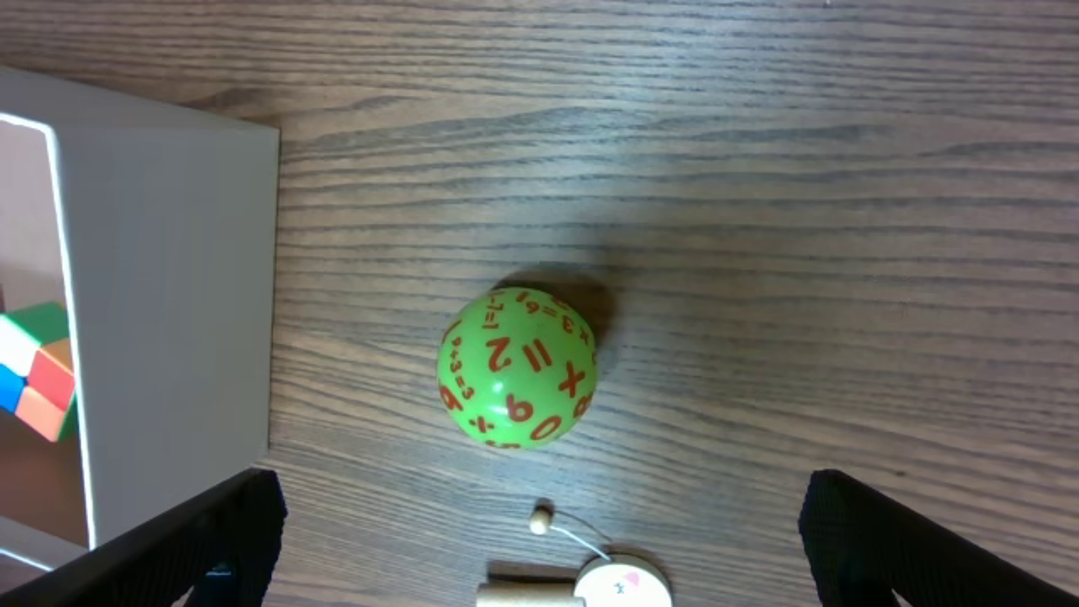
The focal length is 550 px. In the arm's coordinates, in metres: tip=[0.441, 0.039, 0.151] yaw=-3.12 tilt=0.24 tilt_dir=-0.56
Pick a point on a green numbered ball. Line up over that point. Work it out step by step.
Green numbered ball: pixel (518, 373)
Where the gripper would land: (607, 278)
Error right in the picture ≈ -0.026 m
Error up in the picture ≈ -0.020 m
Picture right, in the arm's axes = (cos(yaw), sin(yaw)) = (cos(-3.12), sin(-3.12)) = (-1.000, -0.022)
Picture up, in the arm's axes = (-sin(yaw), cos(yaw)) = (0.022, -1.000)
Move = error right × picture right + error up × picture up = -0.026 × (-1.000, -0.022) + (-0.020) × (0.022, -1.000) = (0.026, 0.021) m
Target = tip + move = (0.441, 0.039) + (0.026, 0.021) = (0.467, 0.060) m
Length of the move = √(0.026² + 0.021²) = 0.033 m
Lined up to begin with (within 0.02 m)? 0.033 ≥ 0.02, so no
